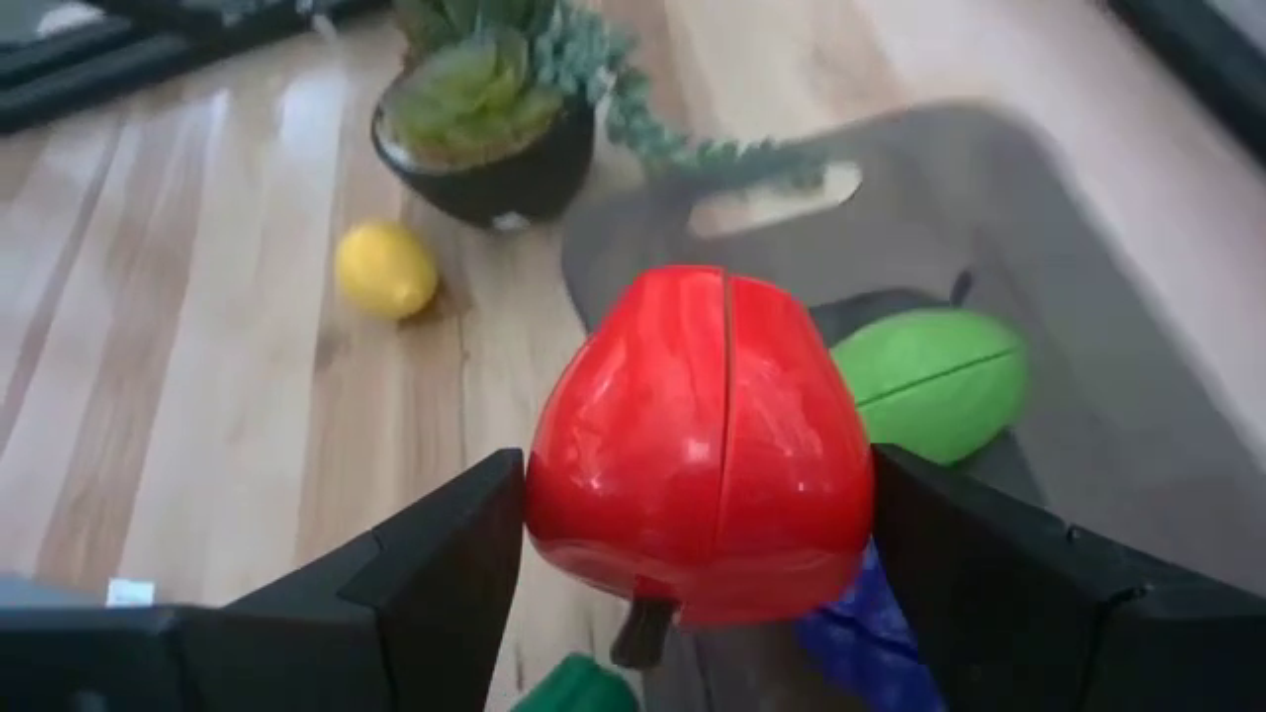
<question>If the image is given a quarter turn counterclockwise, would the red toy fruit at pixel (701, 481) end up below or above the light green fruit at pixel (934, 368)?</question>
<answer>below</answer>
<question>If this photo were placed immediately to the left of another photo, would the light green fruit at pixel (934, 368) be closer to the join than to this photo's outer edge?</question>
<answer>yes</answer>
